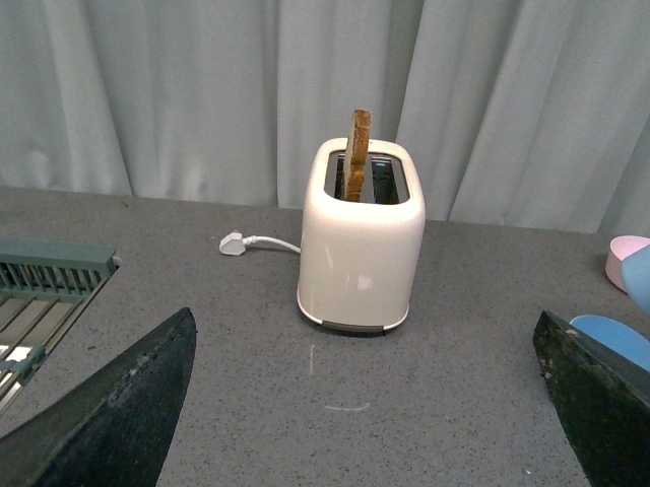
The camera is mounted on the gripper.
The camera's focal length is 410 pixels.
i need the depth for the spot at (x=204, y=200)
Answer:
73.3 centimetres
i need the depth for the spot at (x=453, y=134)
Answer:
63.5 centimetres
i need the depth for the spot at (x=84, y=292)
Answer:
59.1 centimetres
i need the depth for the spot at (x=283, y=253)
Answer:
60.3 centimetres
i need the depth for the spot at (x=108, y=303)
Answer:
49.8 centimetres
